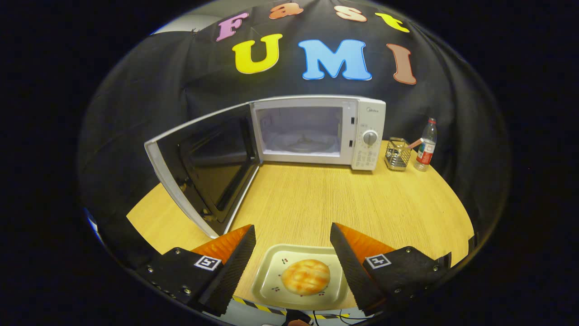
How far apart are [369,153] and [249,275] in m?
0.443

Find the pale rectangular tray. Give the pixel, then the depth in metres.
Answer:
(271,276), 0.184 metres

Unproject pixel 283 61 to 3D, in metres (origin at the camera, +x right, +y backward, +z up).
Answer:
(-0.050, -0.565, 0.634)

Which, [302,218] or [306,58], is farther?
[306,58]

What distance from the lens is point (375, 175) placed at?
0.410 metres

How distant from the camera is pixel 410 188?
1.098 feet

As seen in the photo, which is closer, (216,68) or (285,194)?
(285,194)

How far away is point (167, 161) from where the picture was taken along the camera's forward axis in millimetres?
132

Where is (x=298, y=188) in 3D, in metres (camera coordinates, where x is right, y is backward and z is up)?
(0.013, -0.395, -0.061)

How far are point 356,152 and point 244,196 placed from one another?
0.340 metres

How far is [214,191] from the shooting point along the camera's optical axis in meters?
0.237

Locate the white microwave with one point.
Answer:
(316, 131)

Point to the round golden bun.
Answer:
(306, 276)

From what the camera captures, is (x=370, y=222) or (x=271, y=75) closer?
(x=370, y=222)

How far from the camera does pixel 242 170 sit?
36.6 centimetres

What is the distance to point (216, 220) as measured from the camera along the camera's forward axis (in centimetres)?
22.3

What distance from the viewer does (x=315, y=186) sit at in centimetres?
39.5

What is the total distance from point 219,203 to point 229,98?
0.784 meters

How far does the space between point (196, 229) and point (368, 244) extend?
1.223ft

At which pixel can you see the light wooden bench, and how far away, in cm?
(316, 199), 35.3 cm

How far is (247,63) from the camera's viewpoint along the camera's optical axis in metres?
0.591
